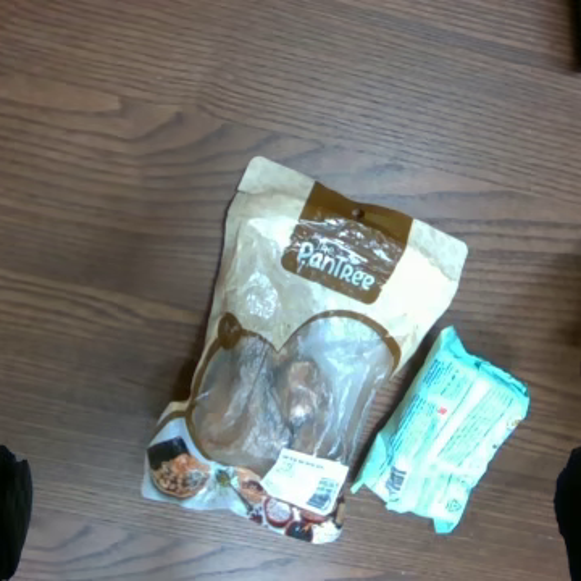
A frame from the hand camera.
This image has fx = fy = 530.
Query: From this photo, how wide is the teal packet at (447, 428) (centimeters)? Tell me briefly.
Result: Edge to edge, the teal packet at (447, 428) spans 7.3 cm.
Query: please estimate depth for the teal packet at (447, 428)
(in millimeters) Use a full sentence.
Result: The distance between the lens and the teal packet at (447, 428) is 341 mm.
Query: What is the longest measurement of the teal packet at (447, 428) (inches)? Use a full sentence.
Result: The estimate for the length of the teal packet at (447, 428) is 4.7 in.
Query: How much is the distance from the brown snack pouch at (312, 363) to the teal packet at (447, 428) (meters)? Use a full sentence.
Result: The distance of the brown snack pouch at (312, 363) from the teal packet at (447, 428) is about 0.099 m.
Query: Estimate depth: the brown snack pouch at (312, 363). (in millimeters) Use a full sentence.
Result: In this image, the depth of the brown snack pouch at (312, 363) is roughly 335 mm.
